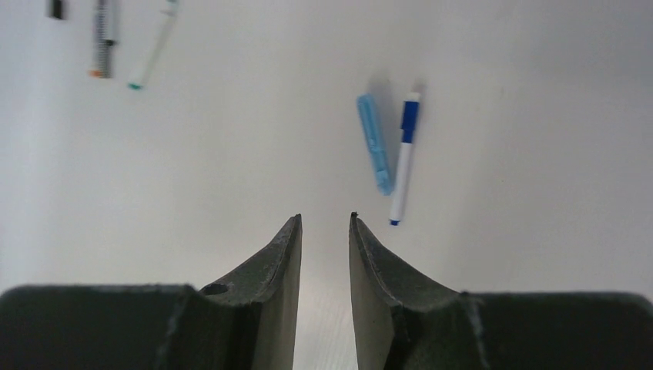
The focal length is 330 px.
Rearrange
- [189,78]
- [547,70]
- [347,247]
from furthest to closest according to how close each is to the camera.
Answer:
[189,78], [347,247], [547,70]

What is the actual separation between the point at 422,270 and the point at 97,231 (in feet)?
1.327

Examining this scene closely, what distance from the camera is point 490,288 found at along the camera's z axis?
0.887 feet

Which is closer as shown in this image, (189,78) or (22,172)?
(189,78)

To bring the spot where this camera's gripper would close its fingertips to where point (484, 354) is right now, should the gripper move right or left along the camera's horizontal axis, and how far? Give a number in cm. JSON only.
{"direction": "right", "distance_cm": 1.6}

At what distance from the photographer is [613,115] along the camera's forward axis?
0.235 meters

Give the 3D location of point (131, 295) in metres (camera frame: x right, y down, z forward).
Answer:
(-0.020, 0.011, 0.033)

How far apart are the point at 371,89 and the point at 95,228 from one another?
39.0 centimetres

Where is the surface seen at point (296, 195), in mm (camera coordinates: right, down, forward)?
(-32, 10, 324)

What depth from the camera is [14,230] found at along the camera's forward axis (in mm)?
486

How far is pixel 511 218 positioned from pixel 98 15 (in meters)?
0.493

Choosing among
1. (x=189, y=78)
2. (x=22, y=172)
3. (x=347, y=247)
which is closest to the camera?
(x=347, y=247)

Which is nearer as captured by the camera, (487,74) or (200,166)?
(487,74)

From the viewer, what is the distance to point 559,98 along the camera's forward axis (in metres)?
0.245

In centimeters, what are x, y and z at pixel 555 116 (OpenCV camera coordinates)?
(17.0, -5.2, 24.7)

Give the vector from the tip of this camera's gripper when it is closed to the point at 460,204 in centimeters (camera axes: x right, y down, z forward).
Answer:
(11.0, -0.1, 12.4)

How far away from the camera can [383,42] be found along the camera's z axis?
0.285 metres

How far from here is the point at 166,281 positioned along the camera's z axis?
38.9 centimetres

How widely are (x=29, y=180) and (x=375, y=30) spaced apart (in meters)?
0.514

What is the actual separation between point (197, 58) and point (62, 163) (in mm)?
255

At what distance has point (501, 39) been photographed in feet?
0.837

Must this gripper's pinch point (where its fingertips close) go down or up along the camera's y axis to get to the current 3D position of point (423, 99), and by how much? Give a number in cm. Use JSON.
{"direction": "up", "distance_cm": 8.9}

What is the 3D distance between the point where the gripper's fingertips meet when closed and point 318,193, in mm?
167

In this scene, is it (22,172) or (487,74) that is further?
(22,172)

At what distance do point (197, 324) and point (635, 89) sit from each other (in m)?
0.310

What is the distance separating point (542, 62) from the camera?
247 mm

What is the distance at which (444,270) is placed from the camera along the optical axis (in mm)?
282
